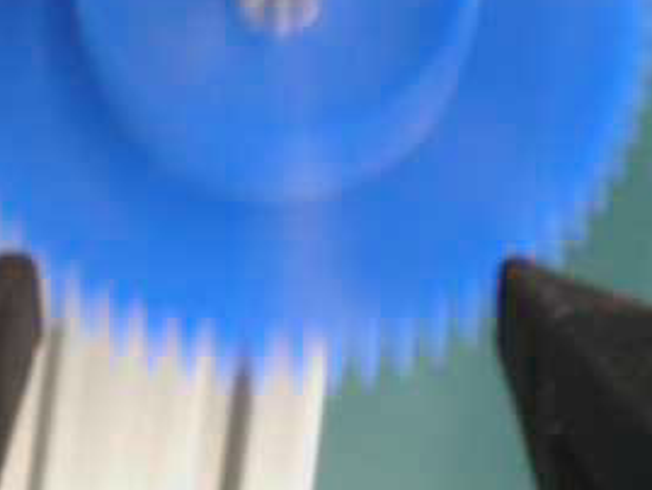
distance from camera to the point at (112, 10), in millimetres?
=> I'd estimate 184 millimetres.
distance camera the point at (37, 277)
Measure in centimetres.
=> About 17 centimetres.
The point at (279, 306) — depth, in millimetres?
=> It's about 190 millimetres away.
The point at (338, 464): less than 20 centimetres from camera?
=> No
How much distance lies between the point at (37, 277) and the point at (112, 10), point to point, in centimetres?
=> Roughly 4 centimetres.
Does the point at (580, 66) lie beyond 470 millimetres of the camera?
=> No
